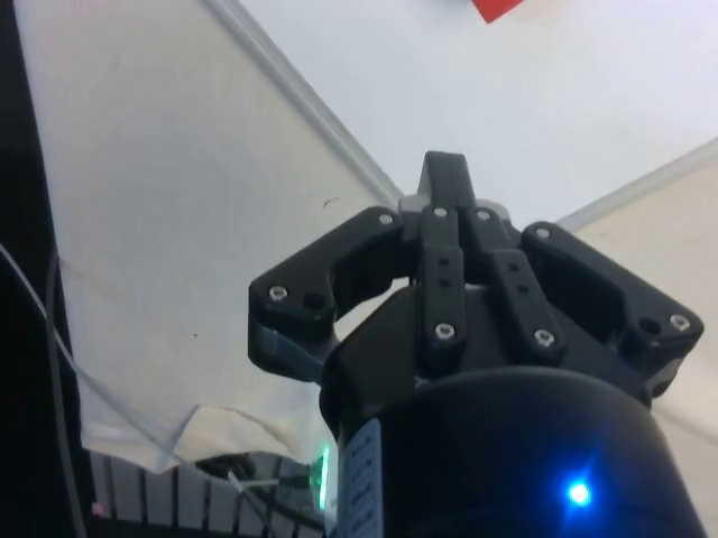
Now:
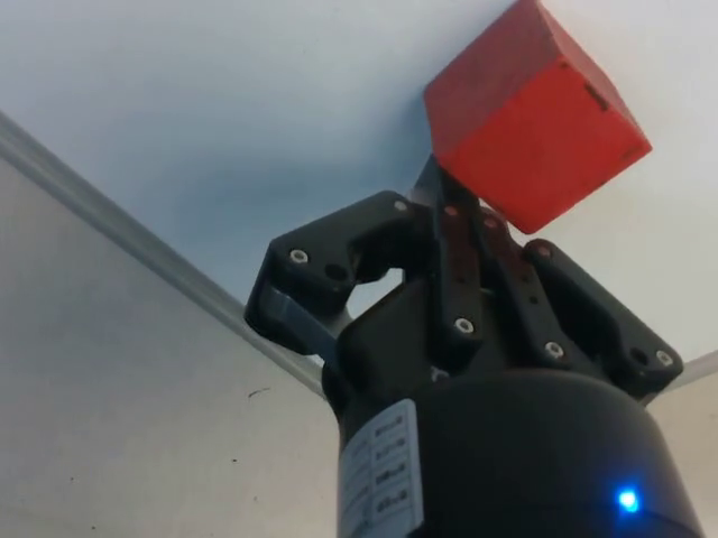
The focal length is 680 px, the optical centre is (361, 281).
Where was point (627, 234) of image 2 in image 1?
[606, 49]
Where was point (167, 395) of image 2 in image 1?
[265, 198]
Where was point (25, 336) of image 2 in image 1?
[170, 136]
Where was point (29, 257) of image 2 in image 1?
[183, 63]
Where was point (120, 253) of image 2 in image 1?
[245, 62]
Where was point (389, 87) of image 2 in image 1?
out of view
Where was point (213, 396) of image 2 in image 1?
[298, 201]
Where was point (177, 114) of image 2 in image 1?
out of view
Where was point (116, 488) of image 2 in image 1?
[217, 292]
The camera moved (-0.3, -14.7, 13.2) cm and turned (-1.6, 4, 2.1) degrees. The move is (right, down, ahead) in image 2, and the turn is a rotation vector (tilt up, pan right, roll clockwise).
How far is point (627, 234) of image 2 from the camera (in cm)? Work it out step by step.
In image 1: (606, 49)
Lens distortion: small
With the camera's turn undone = (606, 49) rotated by (1.6, -4, -2.1) degrees = (547, 25)
Disparity in y = 25 - 234 = -209 px
Pixels from centre = 25 - 281 = -256 px
Depth = (focal length * move down - pixels from centre * move ahead) / disparity = (680 * (-14.7) - (-256) * 13.2) / (-209) = (-9996 - (-3379.2)) / (-209) = -6616.8 / (-209) = 31.7 cm
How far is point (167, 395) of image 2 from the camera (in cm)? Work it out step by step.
In image 1: (265, 198)
Lens distortion: small
With the camera's turn undone = (265, 198) rotated by (1.6, -4, -2.1) degrees = (212, 182)
Disparity in y = 182 - 395 = -213 px
Pixels from centre = 182 - 281 = -99 px
Depth = (focal length * move down - pixels from centre * move ahead) / disparity = (680 * (-14.7) - (-99) * 13.2) / (-213) = (-9996 - (-1306.8)) / (-213) = -8689.2 / (-213) = 40.8 cm
